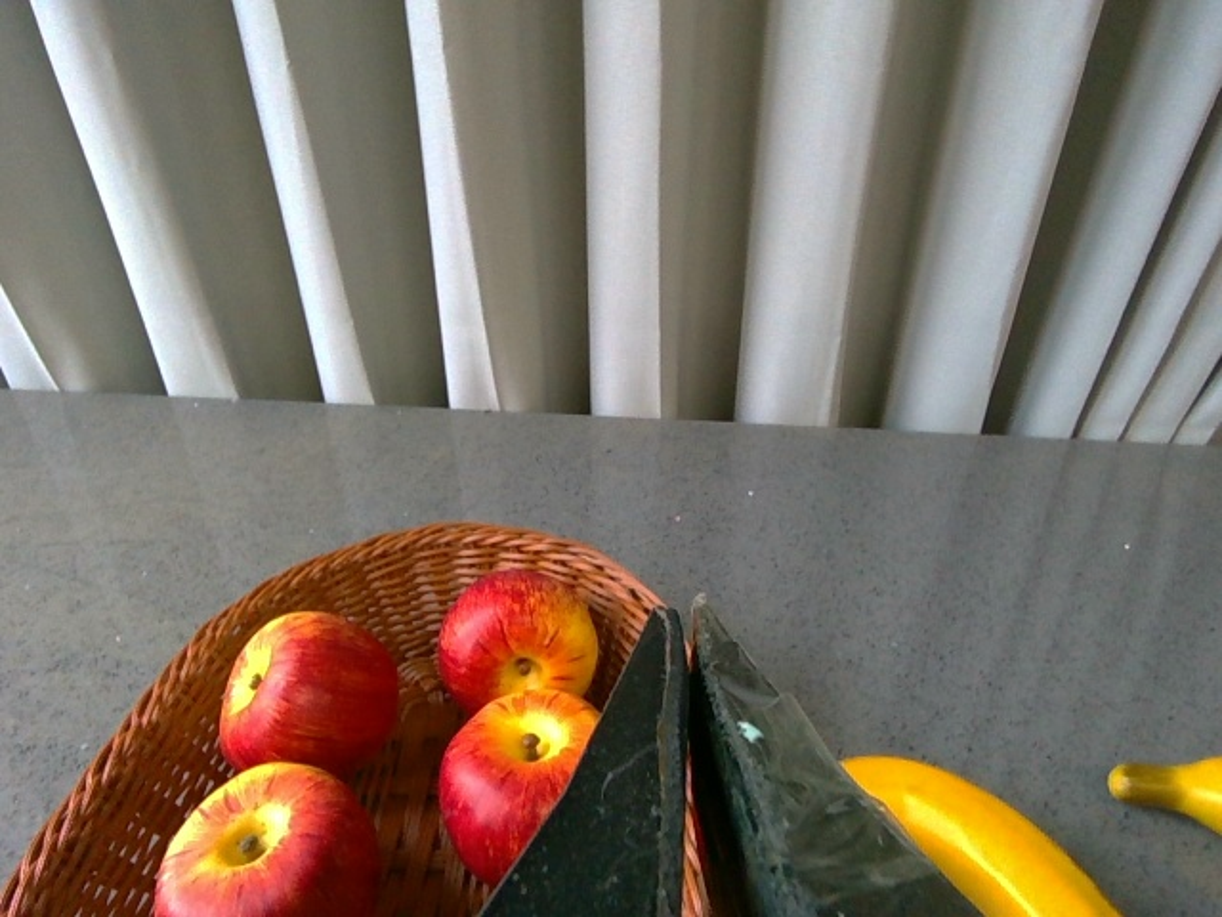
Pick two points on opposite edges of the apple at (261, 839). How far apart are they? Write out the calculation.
Real size ≈ 6.9 cm
Edge pixels: (170, 839), (377, 839)
Size in the image = 377 - 170 = 207 px
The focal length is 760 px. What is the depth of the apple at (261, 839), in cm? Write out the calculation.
Depth = focal length · real size / size in the image = 760 · 6.9 / 207 = 25.3 cm
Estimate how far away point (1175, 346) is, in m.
0.595
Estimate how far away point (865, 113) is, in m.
0.519
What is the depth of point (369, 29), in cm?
55.8
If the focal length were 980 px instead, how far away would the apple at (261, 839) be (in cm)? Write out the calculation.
Depth = focal length · real size / size in the image = 980 · 6.9 / 207 = 32.7 cm
